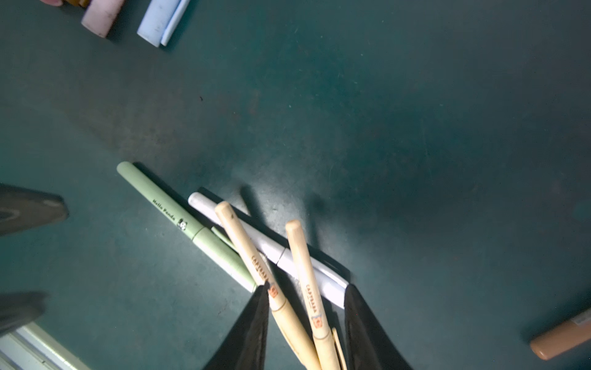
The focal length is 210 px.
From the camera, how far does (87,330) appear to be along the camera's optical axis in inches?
7.36

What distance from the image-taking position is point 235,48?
150 mm

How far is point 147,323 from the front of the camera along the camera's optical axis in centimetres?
17.9

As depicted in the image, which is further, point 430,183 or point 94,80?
point 94,80

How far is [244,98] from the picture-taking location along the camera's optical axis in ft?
0.499

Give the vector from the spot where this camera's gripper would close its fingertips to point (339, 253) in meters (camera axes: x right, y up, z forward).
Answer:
(0.026, -0.002, 0.061)

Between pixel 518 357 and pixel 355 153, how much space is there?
0.177 meters

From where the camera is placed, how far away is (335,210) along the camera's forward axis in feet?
0.500

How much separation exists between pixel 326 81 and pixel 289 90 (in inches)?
1.02

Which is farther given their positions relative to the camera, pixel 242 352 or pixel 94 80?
pixel 94 80

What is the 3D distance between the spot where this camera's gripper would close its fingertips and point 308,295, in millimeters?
45

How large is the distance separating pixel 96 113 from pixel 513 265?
0.327 meters

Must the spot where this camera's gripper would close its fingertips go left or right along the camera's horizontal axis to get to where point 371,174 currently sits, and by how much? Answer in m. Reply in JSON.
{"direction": "right", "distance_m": 0.047}

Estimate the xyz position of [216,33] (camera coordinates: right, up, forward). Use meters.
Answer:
(-0.065, 0.098, 0.150)

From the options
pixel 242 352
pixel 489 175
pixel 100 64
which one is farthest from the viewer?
pixel 100 64

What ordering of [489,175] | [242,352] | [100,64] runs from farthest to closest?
[100,64], [489,175], [242,352]

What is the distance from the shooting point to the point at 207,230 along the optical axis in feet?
0.518

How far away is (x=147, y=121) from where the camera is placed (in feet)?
0.533

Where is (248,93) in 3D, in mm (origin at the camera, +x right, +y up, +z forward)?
(-42, 58, 152)

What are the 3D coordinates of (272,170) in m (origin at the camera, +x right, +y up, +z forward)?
(-0.025, 0.006, 0.155)

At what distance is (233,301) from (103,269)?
0.386ft

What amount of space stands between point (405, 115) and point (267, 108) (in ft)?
0.315

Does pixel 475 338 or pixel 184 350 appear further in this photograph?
pixel 184 350

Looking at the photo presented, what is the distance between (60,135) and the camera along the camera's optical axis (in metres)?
0.172

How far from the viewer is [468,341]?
15.0cm

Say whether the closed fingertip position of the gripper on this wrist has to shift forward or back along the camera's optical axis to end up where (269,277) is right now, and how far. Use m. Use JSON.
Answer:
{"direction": "forward", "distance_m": 0.052}

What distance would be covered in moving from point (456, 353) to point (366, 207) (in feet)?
0.393
